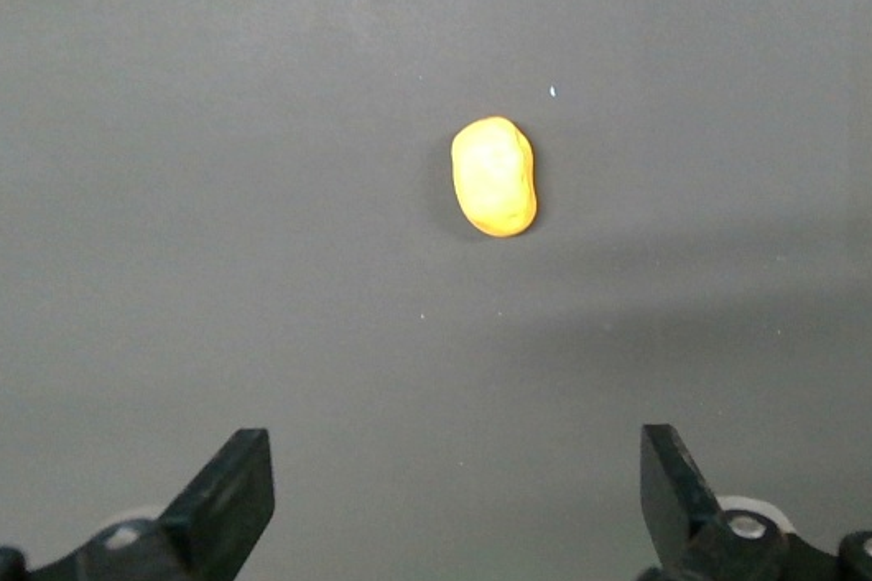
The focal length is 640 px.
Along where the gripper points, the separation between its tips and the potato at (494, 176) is 32.0 centimetres.
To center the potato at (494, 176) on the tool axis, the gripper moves 0.7 centimetres to the right and 7.2 centimetres up.
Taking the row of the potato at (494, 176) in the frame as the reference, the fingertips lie below it.
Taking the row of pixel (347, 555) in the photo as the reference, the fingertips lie above it.
